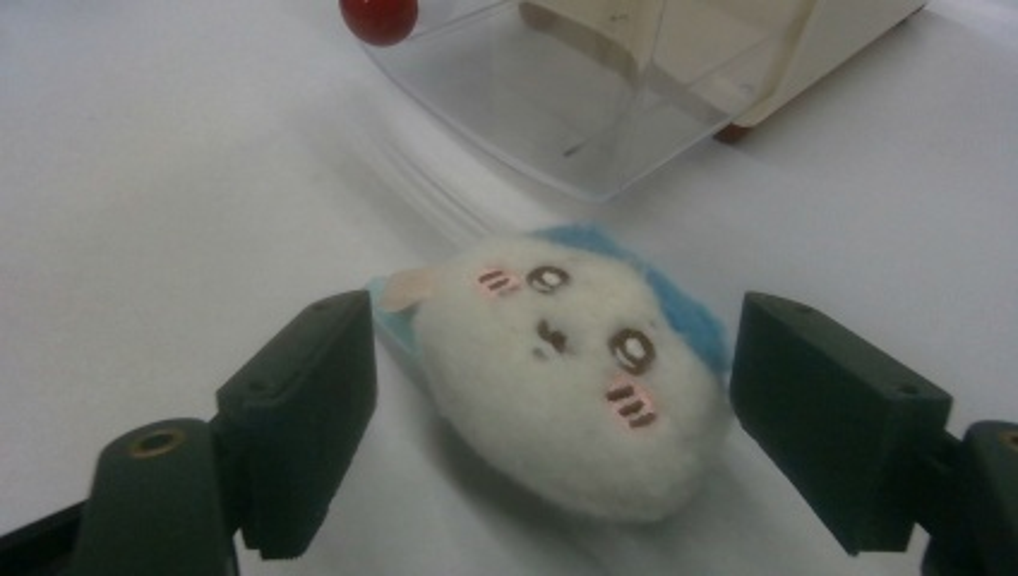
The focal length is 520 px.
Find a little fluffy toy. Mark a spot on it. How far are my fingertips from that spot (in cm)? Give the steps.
Where the fingertips would meet: pixel (549, 318), depth ≈ 11.2 cm
Little fluffy toy: pixel (567, 351), depth ≈ 9.3 cm
Ahead = object depth − fingertip depth = 9.3 − 11.2 = -1.9 cm
Right of the fingertips ≈ 0.2 cm
Down from the fingertips ≈ 0.5 cm
Total distance = √(ahead² + right² + down²) = √((-1.9)² + 0.2² + 0.5²) = 2.0 cm
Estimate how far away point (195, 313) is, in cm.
13.7
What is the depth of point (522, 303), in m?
0.098
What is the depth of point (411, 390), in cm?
12.3
